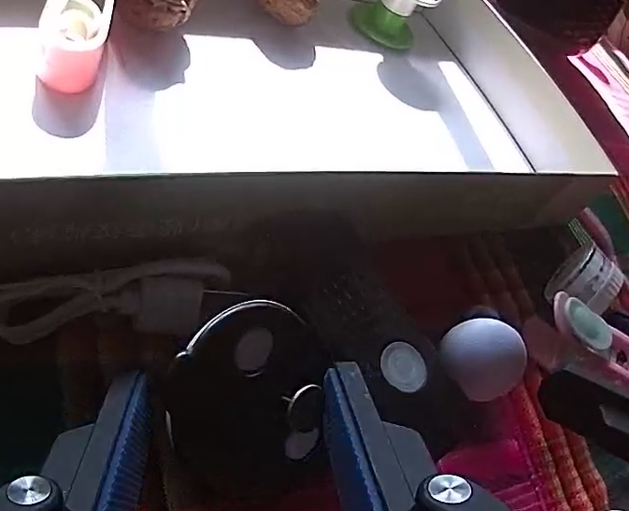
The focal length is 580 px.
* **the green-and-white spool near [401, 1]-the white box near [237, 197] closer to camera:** the white box
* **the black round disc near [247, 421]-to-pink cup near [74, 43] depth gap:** 1.6in
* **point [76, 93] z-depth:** 6.5in
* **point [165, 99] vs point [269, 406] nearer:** point [269, 406]
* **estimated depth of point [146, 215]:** 4.8in
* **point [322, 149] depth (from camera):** 7.8in
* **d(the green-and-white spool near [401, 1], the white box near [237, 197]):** 6.4in
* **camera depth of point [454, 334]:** 6.1in
